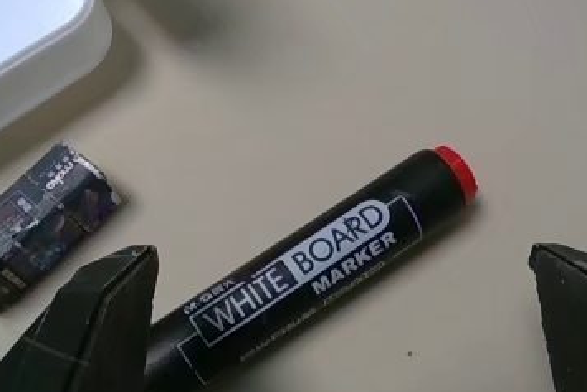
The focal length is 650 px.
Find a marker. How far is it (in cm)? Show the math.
Location: (303, 273)
Edges: (270, 248), (315, 315)
Apparent size = √((315 − 270)² + (315 − 248)²) = 81 px
Physical size ≈ 1.8 cm
Distance = focal length × physical size ÷ apparent size = 650 × 1.8 ÷ 81 = 14.4 cm
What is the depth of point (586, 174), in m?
0.164
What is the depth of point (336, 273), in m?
0.144
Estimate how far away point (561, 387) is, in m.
0.109
